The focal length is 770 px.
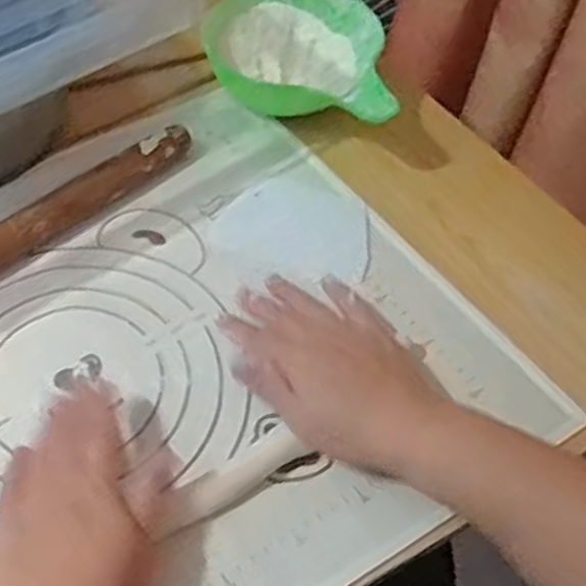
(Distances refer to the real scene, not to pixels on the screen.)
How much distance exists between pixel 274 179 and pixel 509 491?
0.309 meters

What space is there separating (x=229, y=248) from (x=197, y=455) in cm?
17.5

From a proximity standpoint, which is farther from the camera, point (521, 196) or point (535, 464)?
point (521, 196)

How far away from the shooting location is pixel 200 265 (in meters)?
0.566

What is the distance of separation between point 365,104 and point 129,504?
13.88 inches

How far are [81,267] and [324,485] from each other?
23.6 cm

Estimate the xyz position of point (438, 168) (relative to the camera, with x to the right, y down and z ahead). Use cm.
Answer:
(11.5, -10.0, 64.9)

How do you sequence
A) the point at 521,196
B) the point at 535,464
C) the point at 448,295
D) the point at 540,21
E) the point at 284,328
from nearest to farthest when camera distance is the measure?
the point at 535,464, the point at 284,328, the point at 448,295, the point at 521,196, the point at 540,21

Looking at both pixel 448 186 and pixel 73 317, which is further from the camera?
pixel 448 186

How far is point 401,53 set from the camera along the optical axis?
0.891m

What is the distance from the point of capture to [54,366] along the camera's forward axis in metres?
0.497

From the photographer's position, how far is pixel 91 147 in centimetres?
64.3

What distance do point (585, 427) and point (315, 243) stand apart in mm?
219

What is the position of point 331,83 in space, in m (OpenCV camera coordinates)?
(0.030, -0.179, 0.680)

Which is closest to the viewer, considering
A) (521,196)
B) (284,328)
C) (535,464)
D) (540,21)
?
(535,464)

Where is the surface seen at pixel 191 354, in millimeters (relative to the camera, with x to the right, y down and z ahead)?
(-69, 42, 513)

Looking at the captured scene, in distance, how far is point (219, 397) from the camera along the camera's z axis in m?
0.492

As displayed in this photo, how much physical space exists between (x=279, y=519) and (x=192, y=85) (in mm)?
406

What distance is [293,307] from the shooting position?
0.521 meters

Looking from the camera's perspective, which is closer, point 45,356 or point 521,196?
point 45,356

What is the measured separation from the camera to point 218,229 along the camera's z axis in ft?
1.924

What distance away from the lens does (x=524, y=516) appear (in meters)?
0.403

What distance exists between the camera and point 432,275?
1.878 feet
